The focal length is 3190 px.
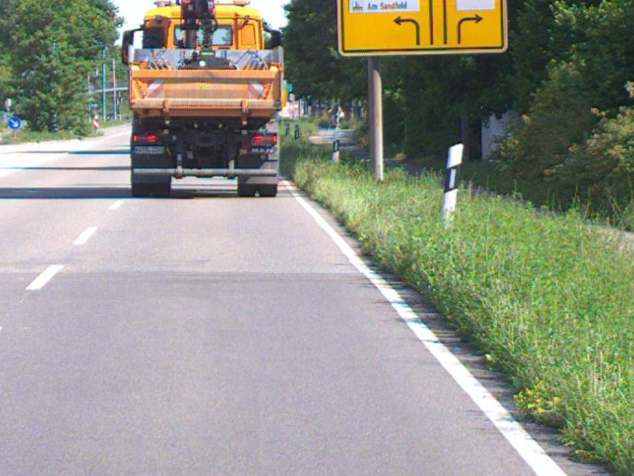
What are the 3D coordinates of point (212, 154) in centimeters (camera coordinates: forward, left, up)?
(5242, 172, 137)

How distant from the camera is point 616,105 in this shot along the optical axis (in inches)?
2036

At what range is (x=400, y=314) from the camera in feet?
78.0

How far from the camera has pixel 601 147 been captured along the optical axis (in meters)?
49.6

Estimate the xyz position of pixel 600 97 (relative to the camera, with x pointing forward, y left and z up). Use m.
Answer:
(59.16, -5.24, 2.58)

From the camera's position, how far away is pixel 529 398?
17099 millimetres

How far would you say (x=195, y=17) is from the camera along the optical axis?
5709cm

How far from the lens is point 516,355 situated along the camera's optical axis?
62.9 ft

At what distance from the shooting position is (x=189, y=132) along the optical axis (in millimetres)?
52401

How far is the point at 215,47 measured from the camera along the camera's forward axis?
55.8 meters

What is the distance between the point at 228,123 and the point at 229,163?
1272 mm

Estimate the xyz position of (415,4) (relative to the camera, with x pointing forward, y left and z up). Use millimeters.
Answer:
(60940, -1891, 4431)

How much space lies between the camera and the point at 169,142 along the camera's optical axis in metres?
52.3
